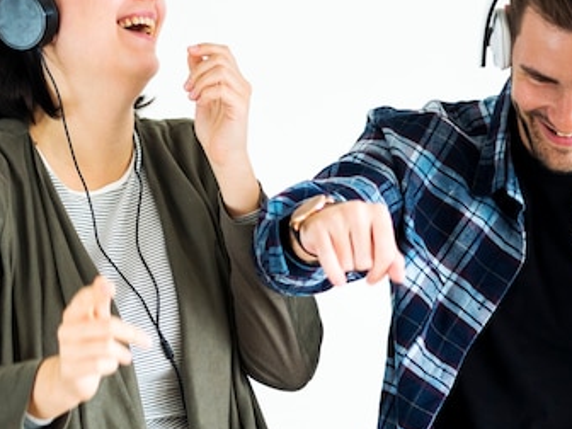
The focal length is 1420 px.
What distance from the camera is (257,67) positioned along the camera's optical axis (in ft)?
9.32

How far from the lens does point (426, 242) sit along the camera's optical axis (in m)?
1.83

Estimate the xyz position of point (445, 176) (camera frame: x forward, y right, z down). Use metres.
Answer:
(1.85, 0.21, -0.05)

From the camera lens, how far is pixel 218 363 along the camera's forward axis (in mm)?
1828

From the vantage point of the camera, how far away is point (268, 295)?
1.83 m

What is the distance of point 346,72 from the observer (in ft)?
9.43

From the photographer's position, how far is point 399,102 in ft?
9.53

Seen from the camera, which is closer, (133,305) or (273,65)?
(133,305)

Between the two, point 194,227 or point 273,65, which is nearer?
point 194,227

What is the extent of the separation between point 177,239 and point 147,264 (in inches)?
2.2

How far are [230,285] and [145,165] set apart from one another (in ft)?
0.66

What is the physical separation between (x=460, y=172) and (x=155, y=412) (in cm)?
50

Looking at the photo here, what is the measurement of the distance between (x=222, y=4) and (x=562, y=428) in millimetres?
1369

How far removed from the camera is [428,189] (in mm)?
1841

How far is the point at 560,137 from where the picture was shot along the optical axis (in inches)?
69.0

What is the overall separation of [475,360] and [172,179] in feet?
1.53

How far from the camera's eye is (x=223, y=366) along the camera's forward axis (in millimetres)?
1833

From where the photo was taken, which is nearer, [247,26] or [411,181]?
[411,181]

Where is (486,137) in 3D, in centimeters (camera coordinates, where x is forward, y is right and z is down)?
(188, 27, -10)

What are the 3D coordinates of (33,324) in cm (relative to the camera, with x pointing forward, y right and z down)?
(175, -31, 13)

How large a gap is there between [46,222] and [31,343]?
0.15m
